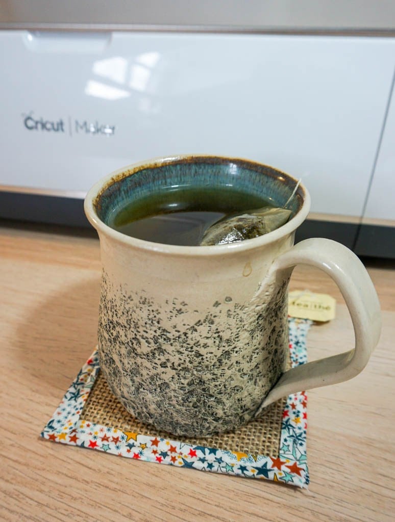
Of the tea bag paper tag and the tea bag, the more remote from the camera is the tea bag paper tag.
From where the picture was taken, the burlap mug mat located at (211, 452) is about 26 centimeters away.
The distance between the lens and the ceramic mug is 23 centimeters.
